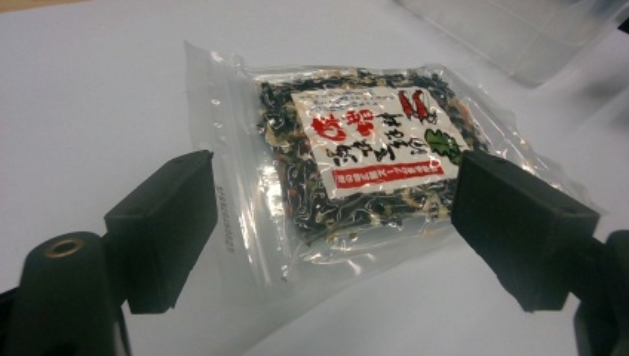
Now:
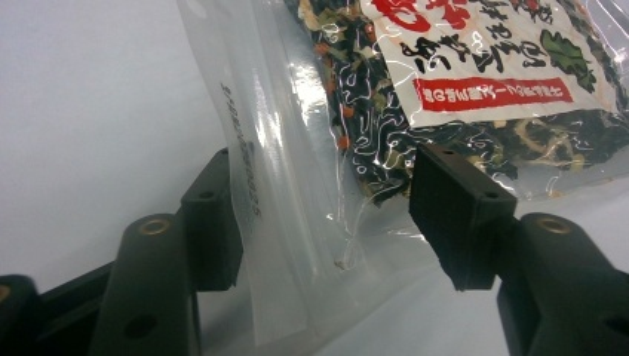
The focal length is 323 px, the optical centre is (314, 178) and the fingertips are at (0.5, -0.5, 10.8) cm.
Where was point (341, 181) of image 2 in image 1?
[286, 233]
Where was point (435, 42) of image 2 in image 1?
[348, 146]
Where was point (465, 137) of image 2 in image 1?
[364, 202]
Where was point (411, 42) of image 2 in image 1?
[333, 148]
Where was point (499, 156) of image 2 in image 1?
[388, 211]
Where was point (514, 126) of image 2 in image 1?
[401, 192]
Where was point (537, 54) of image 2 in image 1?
[421, 145]
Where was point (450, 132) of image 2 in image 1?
[354, 200]
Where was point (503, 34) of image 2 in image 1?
[397, 136]
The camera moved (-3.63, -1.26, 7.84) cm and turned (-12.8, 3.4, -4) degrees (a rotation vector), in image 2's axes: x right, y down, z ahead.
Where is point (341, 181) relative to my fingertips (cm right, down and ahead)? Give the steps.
Match in image 1: (286, 233)
Lens distortion: small
Without the rotation = (286, 233) rotated by (12.8, -3.4, 4) degrees = (266, 158)
Parallax in x = 266 - 341 = -75 px
Pixels from centre = 266 - 314 = -48 px
Depth = (focal length × move right - pixels from centre × move ahead) / parallax = (323 × (-3.63) - (-48) × 7.84) / (-75) = (-1172.49 - (-376.32)) / (-75) = -796.17 / (-75) = 10.6 cm
Right of the camera = (x - centre x) × depth / focal length = (341 - 314) × 10.6 / 323 = 0.9 cm
Down from the camera = (y - centre y) × depth / focal length = (181 - 178) × 10.6 / 323 = 0.1 cm
From the fingertips = (right, down, depth) - fingertips = (0.9, 0.1, 10.6) - (0.5, -0.5, 10.8) = (0.4, 0.6, -0.2) cm
Would the fingertips close on that exact spot? yes
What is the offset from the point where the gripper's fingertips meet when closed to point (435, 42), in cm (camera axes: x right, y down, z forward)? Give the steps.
Match in image 1: (348, 146)
Lens distortion: small
Without the rotation = (348, 146) rotated by (12.8, -3.4, 4) degrees = (335, 73)
Parallax in x = 335 - 435 = -100 px
Pixels from centre = 335 - 314 = 21 px
Depth = (focal length × move right - pixels from centre × move ahead) / parallax = (323 × (-3.63) - 21 × 7.84) / (-100) = (-1172.49 - 164.64) / (-100) = -1337.13 / (-100) = 13.4 cm
Right of the camera = (x - centre x) × depth / focal length = (435 - 314) × 13.4 / 323 = 5.0 cm
Down from the camera = (y - centre y) × depth / focal length = (42 - 178) × 13.4 / 323 = -5.6 cm
From the fingertips = (right, down, depth) - fingertips = (5.0, -5.6, 13.4) - (0.5, -0.5, 10.8) = (4.5, -5.1, 2.6) cm
Would the fingertips close on that exact spot? no
